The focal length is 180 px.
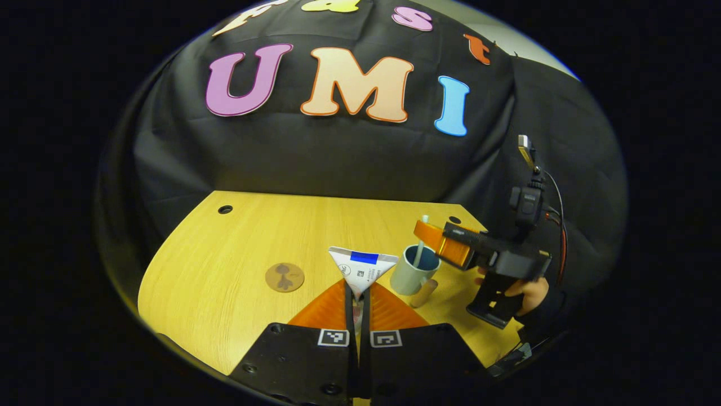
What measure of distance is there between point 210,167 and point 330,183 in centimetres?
47.7

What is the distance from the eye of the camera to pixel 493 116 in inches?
20.93

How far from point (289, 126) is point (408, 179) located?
47.7 centimetres

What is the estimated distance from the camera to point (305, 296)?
0.991 feet

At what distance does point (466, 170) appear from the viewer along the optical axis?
669 mm

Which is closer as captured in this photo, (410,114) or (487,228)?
(410,114)

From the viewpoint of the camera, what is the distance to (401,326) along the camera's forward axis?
75 millimetres

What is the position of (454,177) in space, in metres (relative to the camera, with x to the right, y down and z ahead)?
(0.407, -0.138, 0.685)

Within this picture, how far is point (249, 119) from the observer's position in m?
0.432

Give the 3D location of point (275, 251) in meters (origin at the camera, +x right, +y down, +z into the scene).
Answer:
(-0.206, 0.128, 0.397)

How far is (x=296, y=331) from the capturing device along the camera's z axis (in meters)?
0.062

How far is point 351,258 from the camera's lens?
13.3 centimetres

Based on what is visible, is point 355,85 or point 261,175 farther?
point 261,175

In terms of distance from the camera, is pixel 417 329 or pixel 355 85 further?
pixel 355 85

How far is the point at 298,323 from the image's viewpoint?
7.4cm

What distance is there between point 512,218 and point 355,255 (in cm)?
94.6

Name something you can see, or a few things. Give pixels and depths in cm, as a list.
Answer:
- toothpaste tube (362,269): 12.7 cm
- cork coaster (284,277): 33.2 cm
- cup (414,272): 26.8 cm
- desktop (225,265): 30.6 cm

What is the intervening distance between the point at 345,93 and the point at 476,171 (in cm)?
63.9
